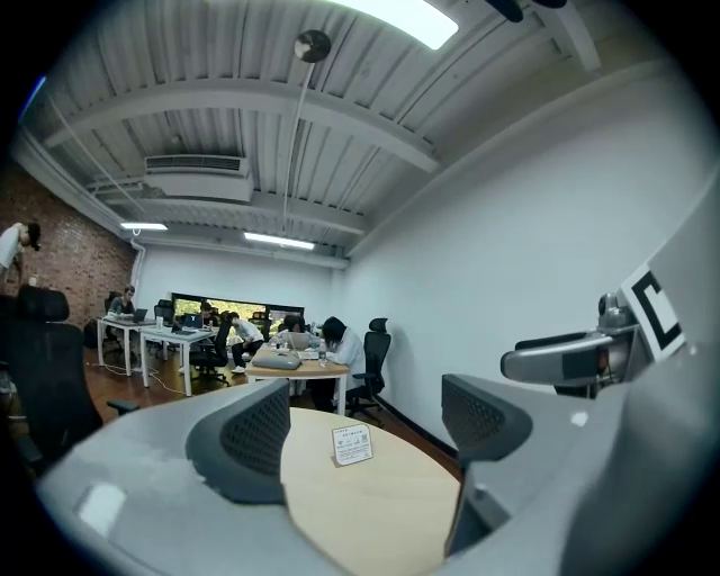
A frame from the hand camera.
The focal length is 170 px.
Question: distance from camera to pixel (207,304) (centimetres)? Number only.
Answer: 253.0

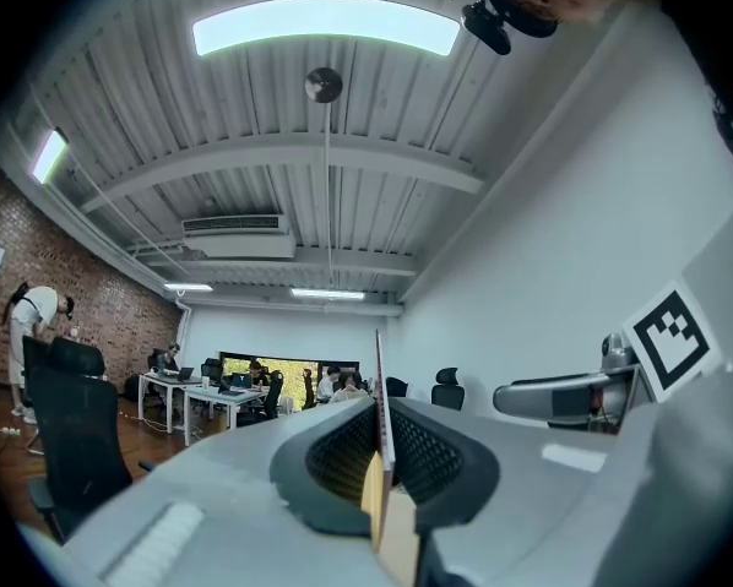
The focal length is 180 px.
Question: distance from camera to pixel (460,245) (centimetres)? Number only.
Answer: 190.8

